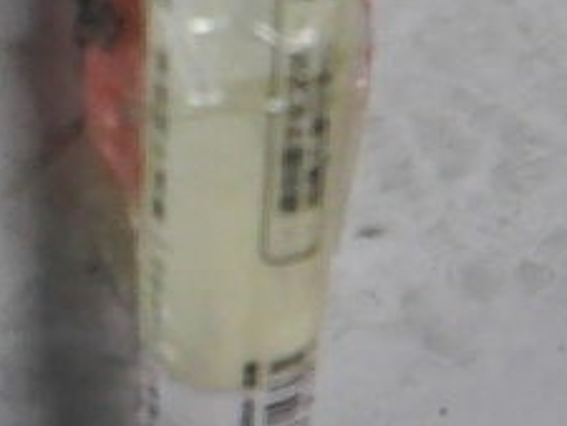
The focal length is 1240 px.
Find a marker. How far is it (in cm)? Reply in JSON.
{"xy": [258, 13], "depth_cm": 8.1}
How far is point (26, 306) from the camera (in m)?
0.117
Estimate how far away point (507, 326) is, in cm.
15.5
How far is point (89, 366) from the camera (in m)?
0.123
